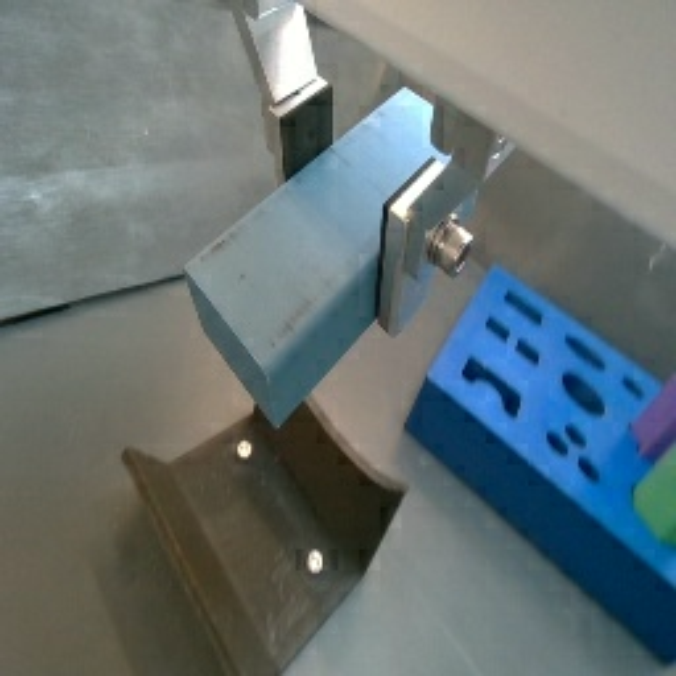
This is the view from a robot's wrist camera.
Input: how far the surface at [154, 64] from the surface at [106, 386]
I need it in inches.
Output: Around 9.5 inches.
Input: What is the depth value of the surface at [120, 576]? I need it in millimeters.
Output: About 228 millimeters from the camera.
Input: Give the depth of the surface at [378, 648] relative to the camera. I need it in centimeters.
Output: The depth is 24.6 centimeters.
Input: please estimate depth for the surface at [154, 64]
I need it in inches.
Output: The depth is 15.4 inches.
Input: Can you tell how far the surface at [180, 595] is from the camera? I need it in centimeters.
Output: About 23.2 centimeters.
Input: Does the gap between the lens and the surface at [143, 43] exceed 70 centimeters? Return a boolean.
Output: false
